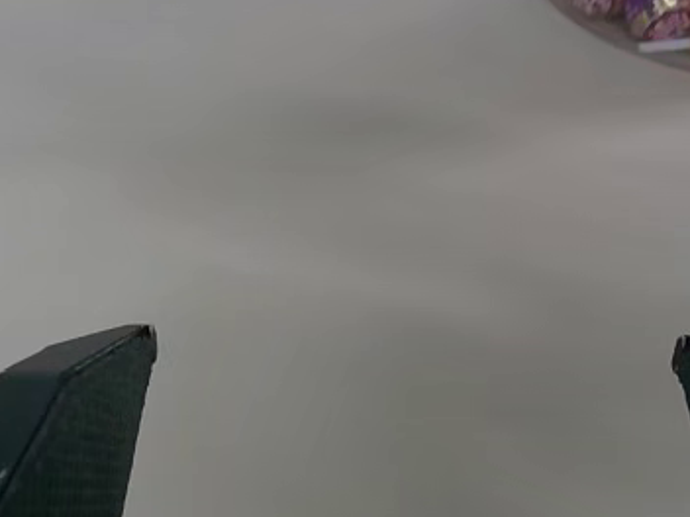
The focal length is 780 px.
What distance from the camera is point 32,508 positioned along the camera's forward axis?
0.07m

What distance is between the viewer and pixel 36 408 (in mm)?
70

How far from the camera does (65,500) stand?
7.1cm

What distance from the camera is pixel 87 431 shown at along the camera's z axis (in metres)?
0.08

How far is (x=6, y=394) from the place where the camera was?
0.07m

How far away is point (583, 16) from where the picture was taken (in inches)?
11.94
